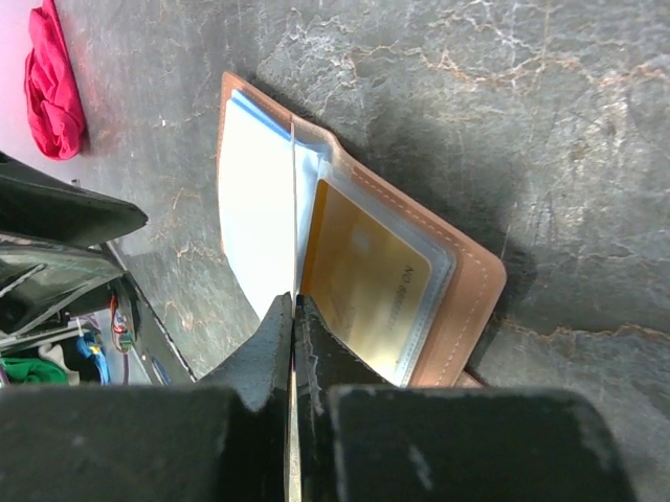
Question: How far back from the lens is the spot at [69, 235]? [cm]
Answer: 24.1 centimetres

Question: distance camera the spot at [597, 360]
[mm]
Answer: 106 millimetres

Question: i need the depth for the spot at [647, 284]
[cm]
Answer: 9.5 centimetres

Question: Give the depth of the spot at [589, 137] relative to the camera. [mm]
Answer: 97 millimetres

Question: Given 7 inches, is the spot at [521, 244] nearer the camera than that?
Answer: yes

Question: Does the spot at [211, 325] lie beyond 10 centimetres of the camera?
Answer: yes

